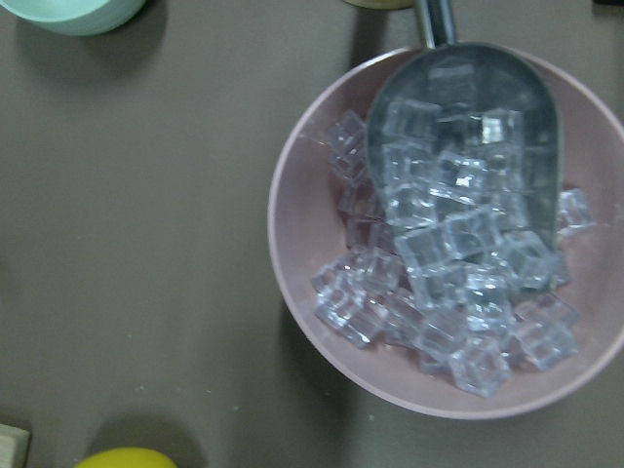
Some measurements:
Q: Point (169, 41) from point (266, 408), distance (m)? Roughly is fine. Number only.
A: 0.30
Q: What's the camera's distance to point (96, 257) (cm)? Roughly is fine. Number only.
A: 36
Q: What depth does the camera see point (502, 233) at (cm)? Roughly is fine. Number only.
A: 24
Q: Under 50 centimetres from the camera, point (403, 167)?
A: yes
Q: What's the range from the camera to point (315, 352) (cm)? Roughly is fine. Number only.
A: 33
